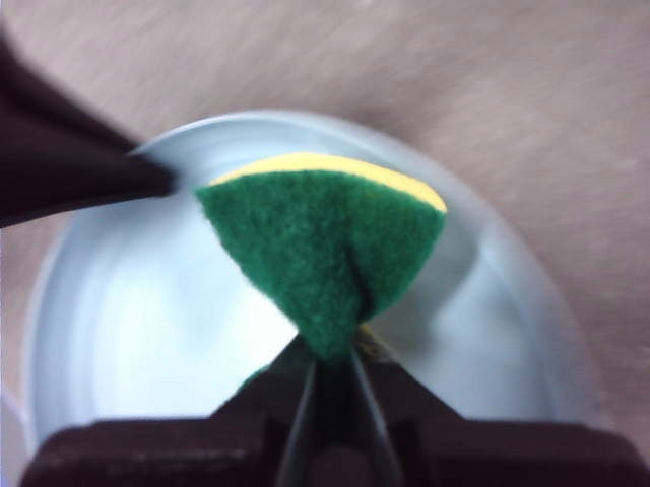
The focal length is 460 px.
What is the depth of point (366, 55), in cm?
38.4
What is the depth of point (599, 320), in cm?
28.4
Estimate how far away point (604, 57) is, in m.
0.35
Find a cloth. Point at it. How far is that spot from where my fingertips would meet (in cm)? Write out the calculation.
Where the fingertips would meet: at (332, 330), depth ≈ 13.4 cm
Cloth: at (326, 249), depth ≈ 12.0 cm
Forward = object depth - fingertip depth = 12.0 - 13.4 = -1.4 cm
Right of the fingertips ≈ -0.2 cm
Down from the fingertips ≈ -2.4 cm
Total distance = sqrt(forward^2 + right^2 + down^2) = sqrt((-1.4)^2 + (-0.2)^2 + (-2.4)^2) = 2.8 cm
